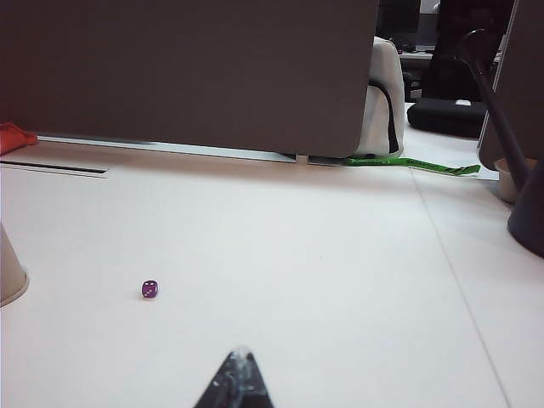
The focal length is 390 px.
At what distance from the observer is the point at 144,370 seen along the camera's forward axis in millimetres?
292

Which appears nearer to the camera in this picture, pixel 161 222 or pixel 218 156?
pixel 161 222

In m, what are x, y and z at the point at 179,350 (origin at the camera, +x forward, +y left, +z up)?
(0.311, 0.078, -0.118)

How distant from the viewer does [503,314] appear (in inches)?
14.31

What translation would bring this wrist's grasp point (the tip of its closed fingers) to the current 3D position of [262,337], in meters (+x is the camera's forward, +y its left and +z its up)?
(0.231, 0.003, -0.077)

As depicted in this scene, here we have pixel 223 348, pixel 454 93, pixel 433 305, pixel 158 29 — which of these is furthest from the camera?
pixel 454 93

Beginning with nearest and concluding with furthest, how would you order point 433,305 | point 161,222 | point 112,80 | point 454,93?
point 433,305 < point 161,222 < point 112,80 < point 454,93

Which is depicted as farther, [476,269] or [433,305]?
[476,269]

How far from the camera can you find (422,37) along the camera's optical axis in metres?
3.54

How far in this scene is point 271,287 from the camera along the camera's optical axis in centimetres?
38.7

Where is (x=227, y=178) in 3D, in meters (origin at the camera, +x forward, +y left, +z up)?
(0.648, 0.083, 0.041)

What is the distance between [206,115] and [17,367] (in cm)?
49.9

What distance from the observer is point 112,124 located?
0.74m

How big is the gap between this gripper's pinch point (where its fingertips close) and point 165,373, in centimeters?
22.7

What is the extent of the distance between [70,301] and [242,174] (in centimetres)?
35.9

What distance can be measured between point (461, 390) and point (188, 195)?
16.61 inches

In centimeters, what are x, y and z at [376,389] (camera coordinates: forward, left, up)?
(28.4, -7.3, -13.7)

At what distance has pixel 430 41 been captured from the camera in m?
3.53

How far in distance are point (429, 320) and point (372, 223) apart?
0.18 metres

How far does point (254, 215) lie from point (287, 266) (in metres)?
0.13

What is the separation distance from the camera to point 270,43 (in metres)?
0.62

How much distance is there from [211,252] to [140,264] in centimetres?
7.6

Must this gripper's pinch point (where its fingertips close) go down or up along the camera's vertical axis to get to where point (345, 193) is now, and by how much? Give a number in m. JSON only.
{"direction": "up", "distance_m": 0.052}

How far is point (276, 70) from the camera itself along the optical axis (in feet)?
2.10

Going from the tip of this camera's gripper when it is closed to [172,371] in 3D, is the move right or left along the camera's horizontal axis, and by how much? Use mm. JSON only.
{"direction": "left", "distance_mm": 69}

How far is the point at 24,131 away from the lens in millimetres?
771

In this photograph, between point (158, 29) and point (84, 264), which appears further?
point (158, 29)
